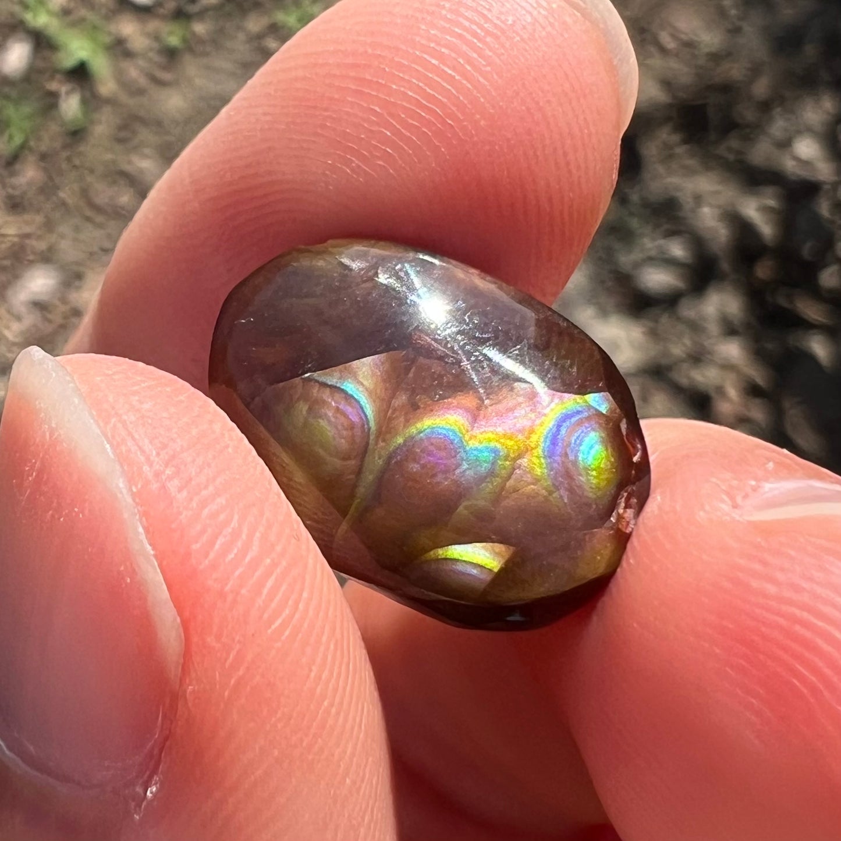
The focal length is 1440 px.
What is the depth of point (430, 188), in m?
0.067
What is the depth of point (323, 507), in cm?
6.0
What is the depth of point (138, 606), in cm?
5.5
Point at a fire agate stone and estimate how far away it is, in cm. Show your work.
Location: (436, 429)
Edge pixels: (237, 287), (617, 560)
Size in the image = √((617 − 237)² + (560 − 287)²) = 468 px
Physical size ≈ 2.0 cm
Depth = focal length × physical size / size in the image = 1440 × 2.0 / 468 = 6.2 cm
